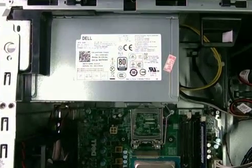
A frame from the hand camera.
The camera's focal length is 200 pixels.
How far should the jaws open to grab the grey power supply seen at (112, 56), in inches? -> 3.1in
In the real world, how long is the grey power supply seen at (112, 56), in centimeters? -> 11.5cm
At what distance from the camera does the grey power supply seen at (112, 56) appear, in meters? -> 0.184m
